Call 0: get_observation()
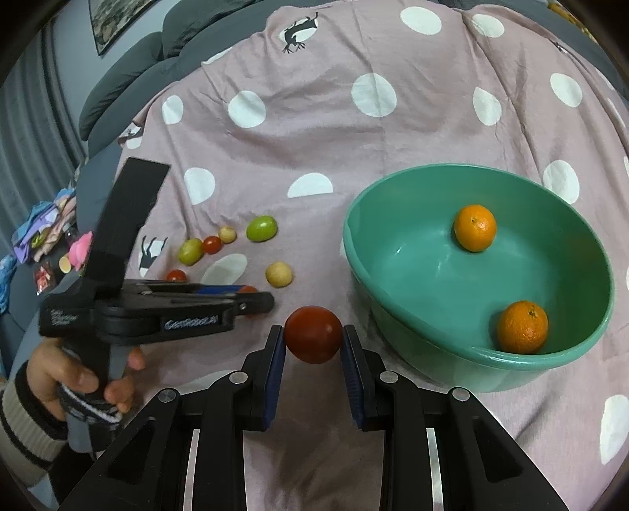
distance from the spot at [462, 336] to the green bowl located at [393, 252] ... 10cm
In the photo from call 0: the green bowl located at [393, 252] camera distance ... 22cm
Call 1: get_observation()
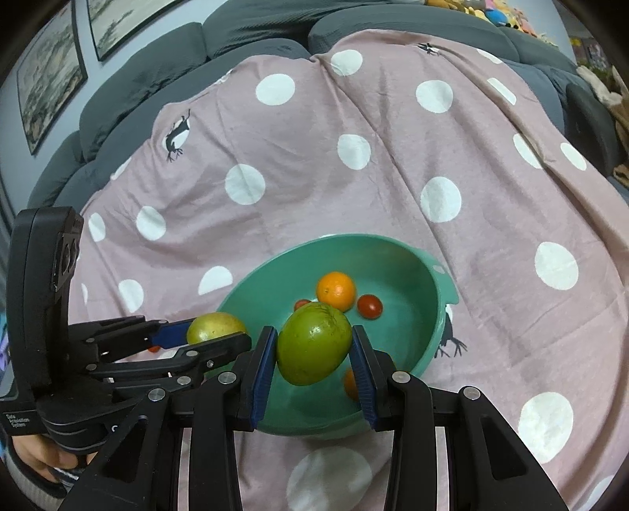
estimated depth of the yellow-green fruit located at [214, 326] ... 15cm
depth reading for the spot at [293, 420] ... 18cm
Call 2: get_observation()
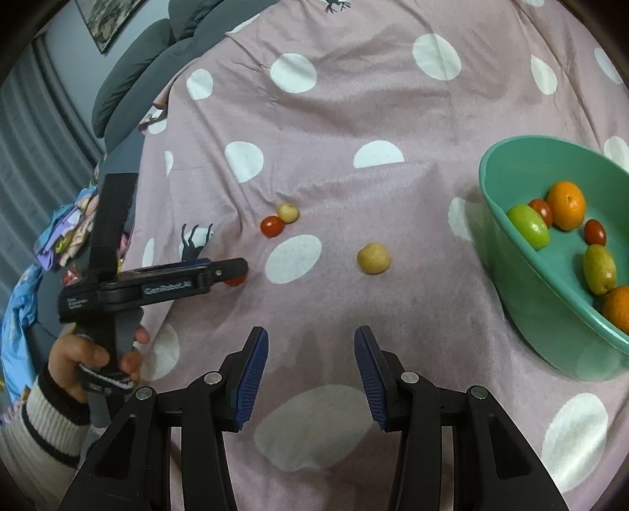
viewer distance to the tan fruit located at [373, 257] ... 19cm
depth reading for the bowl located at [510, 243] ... 8cm
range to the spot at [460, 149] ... 26cm
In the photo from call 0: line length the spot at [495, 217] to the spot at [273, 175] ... 33cm
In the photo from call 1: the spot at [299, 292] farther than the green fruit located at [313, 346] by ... 20cm
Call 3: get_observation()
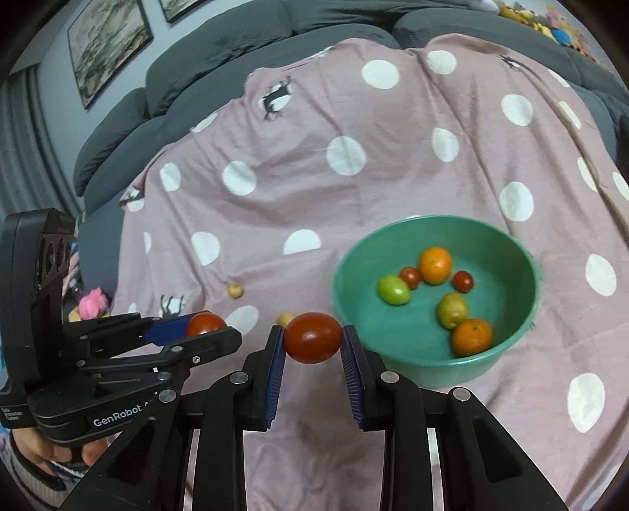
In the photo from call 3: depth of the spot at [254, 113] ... 38cm
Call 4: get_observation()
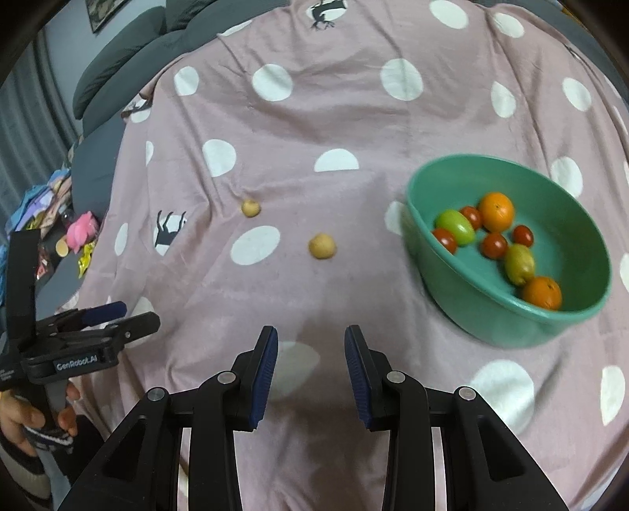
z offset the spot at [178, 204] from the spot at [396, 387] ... 28cm
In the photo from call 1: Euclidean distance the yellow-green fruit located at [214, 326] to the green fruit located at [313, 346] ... 9cm
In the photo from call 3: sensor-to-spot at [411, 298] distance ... 28cm
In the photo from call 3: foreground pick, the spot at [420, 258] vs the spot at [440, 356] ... The spot at [440, 356]
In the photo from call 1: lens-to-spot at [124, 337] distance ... 12cm
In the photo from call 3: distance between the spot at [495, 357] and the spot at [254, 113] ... 51cm
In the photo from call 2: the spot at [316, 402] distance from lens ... 14cm
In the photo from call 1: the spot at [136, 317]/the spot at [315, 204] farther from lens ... The spot at [315, 204]
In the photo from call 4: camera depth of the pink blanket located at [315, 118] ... 32cm
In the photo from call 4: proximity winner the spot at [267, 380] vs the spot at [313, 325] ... The spot at [267, 380]
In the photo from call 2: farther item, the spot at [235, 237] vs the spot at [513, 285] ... The spot at [235, 237]
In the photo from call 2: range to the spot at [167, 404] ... 6cm
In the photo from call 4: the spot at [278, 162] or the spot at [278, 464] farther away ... The spot at [278, 162]
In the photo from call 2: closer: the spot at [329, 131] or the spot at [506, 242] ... The spot at [506, 242]
